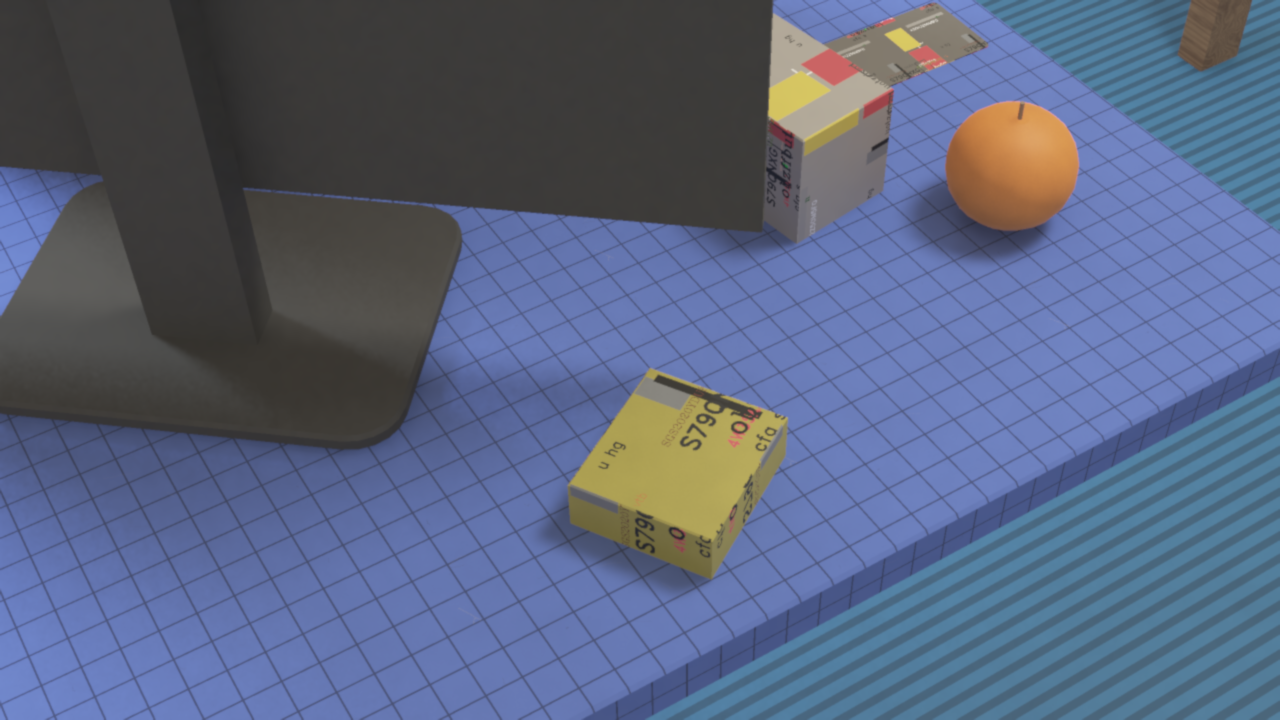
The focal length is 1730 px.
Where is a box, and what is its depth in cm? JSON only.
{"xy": [678, 472], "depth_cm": 77.1}
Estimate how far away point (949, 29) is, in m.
1.04
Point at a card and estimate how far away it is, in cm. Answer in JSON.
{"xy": [909, 44], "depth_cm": 103.5}
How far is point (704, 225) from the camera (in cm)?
79.1
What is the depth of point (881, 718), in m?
1.60
